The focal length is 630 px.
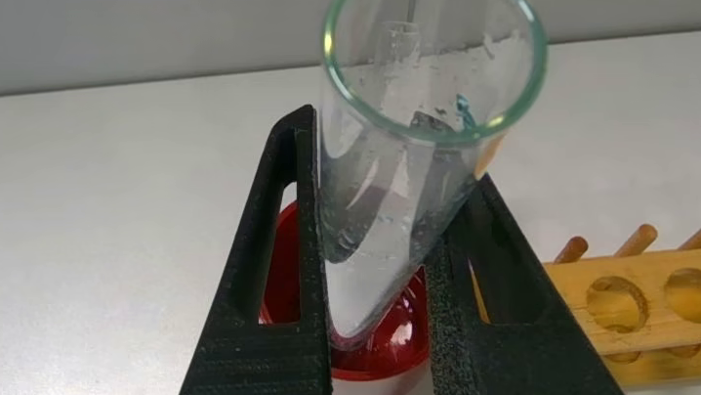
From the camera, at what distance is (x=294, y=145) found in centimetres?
12.0

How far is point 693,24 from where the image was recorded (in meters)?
0.43

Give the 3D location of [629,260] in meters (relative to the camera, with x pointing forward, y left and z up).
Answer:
(0.256, -0.109, -0.024)

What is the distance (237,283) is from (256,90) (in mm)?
339

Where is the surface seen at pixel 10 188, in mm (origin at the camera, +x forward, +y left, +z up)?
(383, 215, 6)

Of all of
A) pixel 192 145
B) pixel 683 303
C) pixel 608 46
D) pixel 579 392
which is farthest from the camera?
pixel 608 46

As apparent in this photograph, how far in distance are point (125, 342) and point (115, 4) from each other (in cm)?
19.3

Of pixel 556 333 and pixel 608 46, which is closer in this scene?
pixel 556 333

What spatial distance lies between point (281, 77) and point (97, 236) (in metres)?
0.16

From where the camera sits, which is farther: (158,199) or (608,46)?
(608,46)

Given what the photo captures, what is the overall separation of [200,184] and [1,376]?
14.9cm

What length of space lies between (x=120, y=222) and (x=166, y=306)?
0.06 meters

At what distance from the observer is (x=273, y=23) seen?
38.5 centimetres

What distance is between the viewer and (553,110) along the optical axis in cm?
40.2

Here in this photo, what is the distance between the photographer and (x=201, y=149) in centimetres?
39.5

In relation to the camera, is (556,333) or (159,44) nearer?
(556,333)

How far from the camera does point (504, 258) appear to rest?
3.84 inches

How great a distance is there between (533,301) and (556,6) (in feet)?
1.17

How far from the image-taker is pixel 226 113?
40.8 cm

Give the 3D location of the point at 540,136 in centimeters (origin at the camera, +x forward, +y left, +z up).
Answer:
(39.3, -11.6, 3.8)

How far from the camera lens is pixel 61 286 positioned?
1.155ft

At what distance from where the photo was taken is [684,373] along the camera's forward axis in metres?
0.32

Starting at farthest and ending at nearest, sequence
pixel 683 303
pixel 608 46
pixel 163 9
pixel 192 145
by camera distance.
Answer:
pixel 608 46, pixel 192 145, pixel 163 9, pixel 683 303
